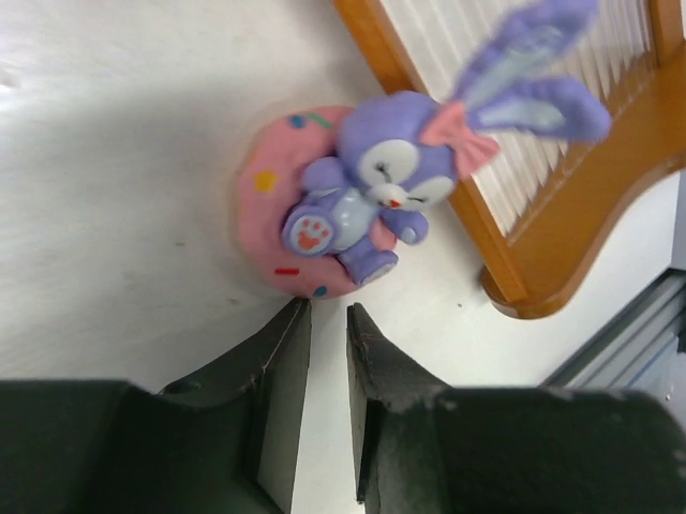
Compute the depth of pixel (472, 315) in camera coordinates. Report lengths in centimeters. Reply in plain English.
Measured from the camera, pixel (472, 315) is 21.3 cm away.

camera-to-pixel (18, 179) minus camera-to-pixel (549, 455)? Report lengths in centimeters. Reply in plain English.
The additional distance from the camera to pixel (18, 179), beyond pixel (549, 455), is 6.8 cm.

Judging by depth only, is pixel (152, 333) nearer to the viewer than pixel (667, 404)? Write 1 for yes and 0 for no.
1

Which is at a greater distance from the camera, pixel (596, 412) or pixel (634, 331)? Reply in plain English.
When pixel (596, 412) and pixel (634, 331) are compared by camera distance, the farther is pixel (634, 331).

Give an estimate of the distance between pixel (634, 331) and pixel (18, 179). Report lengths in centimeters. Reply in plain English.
The real-world distance between pixel (634, 331) and pixel (18, 179) is approximately 42.3 cm.

